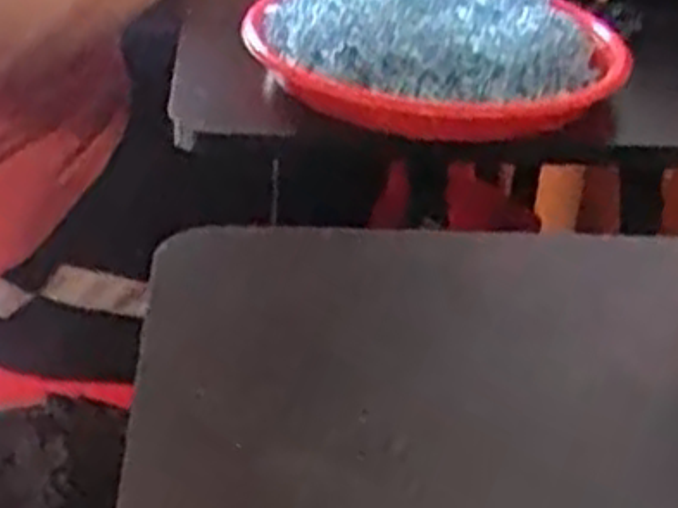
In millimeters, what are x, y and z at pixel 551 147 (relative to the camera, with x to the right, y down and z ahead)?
(123, -61, 667)

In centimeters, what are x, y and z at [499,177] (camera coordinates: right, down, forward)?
(9.7, -4.6, 69.6)

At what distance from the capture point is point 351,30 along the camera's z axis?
693mm

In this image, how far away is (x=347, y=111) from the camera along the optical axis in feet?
2.22

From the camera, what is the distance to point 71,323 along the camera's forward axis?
3.151 feet

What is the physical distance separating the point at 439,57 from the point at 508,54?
0.04 metres

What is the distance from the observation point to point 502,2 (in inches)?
30.14

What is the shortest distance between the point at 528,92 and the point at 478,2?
0.421 ft

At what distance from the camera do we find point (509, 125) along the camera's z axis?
0.65 m

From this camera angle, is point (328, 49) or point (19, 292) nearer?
point (328, 49)

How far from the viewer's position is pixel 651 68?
0.85m

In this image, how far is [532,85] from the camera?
0.67 metres

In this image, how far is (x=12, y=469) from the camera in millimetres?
782

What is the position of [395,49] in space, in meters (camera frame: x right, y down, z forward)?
(0.034, -0.121, 0.685)

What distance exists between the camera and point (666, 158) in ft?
2.27

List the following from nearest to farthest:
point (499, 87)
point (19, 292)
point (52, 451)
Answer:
1. point (499, 87)
2. point (52, 451)
3. point (19, 292)

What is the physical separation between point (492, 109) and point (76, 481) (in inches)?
14.30

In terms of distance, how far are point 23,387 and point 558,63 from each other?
53.7 centimetres

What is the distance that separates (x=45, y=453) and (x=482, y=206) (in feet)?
1.08

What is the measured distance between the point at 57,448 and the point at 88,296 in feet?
0.64

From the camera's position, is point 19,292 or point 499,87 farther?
point 19,292

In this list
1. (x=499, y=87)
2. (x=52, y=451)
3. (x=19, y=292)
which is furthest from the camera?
(x=19, y=292)

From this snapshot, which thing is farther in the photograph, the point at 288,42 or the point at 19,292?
the point at 19,292
